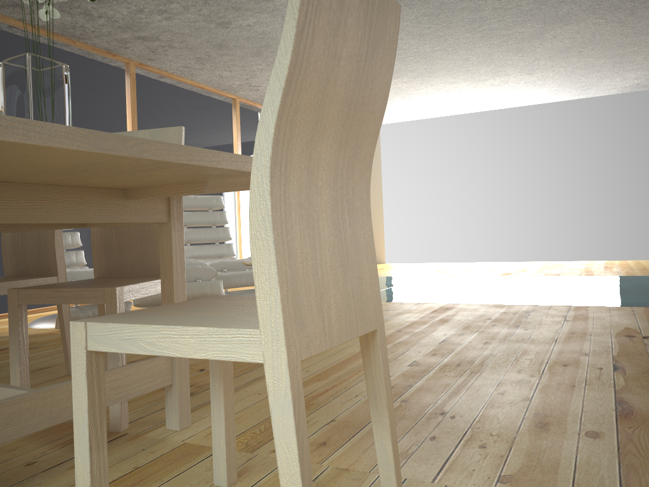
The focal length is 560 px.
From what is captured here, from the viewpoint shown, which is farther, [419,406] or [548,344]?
[548,344]

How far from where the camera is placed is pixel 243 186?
162 cm

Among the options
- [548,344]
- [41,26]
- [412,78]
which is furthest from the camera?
[412,78]

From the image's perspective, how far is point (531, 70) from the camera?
6.83 m

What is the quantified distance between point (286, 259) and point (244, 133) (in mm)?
7036

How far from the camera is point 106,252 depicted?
216 centimetres

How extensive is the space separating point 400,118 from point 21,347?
27.0 feet

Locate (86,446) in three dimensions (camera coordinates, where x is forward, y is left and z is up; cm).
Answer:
(98, 42, -38)

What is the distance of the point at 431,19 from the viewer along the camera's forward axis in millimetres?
5042

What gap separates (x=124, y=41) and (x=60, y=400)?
463 cm

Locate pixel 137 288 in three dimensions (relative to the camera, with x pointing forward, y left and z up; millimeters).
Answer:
(1826, 609, -200)

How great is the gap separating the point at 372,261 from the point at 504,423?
0.86 metres

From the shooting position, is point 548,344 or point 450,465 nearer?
point 450,465

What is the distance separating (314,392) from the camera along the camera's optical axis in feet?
6.71

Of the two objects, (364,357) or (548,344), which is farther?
(548,344)

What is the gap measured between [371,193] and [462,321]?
260 inches

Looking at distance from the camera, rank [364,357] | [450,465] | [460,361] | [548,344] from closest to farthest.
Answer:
[364,357], [450,465], [460,361], [548,344]

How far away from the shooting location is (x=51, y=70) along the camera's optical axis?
4.30ft

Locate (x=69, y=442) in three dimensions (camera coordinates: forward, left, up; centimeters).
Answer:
(163, 74, -63)

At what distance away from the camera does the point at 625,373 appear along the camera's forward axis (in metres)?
2.13

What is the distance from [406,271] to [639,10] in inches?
162

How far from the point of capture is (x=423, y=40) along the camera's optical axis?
18.4 ft

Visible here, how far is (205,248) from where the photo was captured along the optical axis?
193 inches
